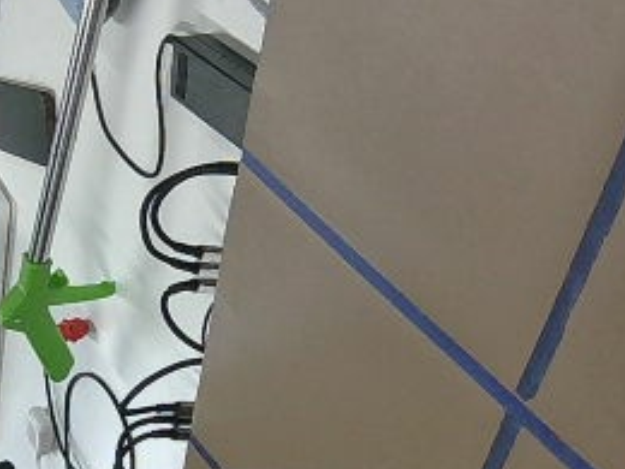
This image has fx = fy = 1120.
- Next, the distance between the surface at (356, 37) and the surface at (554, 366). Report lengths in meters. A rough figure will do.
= 0.19
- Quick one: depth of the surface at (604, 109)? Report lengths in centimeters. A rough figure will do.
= 47
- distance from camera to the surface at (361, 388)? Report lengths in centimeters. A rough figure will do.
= 63
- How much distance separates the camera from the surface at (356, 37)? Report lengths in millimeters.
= 578
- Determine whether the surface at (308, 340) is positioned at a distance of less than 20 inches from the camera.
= nope
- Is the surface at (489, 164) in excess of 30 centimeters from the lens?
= yep
